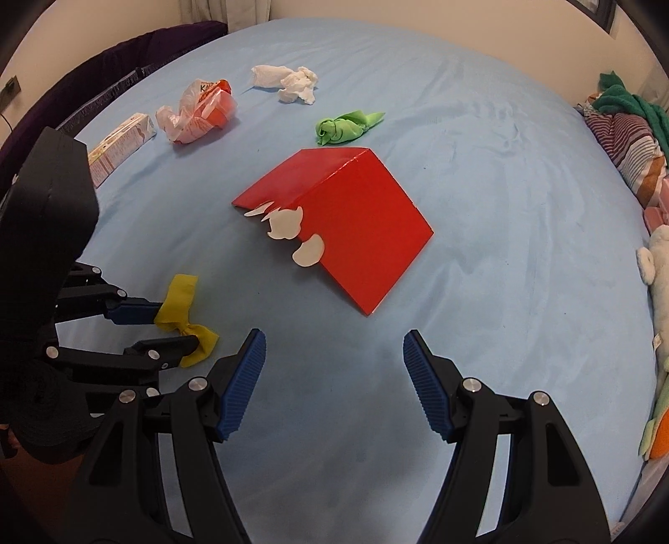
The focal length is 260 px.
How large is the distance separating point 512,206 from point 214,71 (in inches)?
21.69

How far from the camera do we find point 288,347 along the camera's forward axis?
154mm

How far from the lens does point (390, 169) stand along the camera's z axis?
219 millimetres

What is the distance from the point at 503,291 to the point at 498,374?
0.218 feet

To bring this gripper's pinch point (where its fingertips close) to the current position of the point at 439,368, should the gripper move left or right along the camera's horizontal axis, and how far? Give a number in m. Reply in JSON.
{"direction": "right", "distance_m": 0.036}

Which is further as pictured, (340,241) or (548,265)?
(548,265)

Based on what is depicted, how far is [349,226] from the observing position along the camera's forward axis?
160mm

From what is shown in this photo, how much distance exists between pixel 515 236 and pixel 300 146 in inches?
8.85

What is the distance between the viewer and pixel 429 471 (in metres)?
0.120

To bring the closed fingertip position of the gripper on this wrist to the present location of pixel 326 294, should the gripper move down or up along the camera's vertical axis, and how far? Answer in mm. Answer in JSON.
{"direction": "up", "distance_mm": 20}

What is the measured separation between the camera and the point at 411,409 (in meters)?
0.139

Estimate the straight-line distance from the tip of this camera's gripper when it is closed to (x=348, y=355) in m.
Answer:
0.030

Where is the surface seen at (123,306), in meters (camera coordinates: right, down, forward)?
(-0.131, 0.023, 0.120)

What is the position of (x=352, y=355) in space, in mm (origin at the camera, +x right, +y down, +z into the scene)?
(11, 53, 153)

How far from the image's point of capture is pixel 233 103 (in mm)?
229

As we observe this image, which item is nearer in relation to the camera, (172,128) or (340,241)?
(340,241)

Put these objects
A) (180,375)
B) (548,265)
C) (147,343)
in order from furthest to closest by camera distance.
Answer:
(548,265), (180,375), (147,343)

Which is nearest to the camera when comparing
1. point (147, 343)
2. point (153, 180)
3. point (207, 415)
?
point (207, 415)

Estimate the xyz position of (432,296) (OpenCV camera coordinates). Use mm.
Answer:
(69, 19, 170)

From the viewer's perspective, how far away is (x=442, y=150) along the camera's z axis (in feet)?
0.785

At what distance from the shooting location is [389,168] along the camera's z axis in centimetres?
22.0

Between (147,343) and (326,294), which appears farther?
(326,294)

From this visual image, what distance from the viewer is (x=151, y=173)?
0.221 m

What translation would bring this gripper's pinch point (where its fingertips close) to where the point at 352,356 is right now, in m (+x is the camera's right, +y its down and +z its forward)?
(0.010, 0.017, 0.023)

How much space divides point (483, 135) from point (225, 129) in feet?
1.065

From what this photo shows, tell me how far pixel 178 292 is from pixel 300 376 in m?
0.101

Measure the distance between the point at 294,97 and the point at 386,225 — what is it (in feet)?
0.725
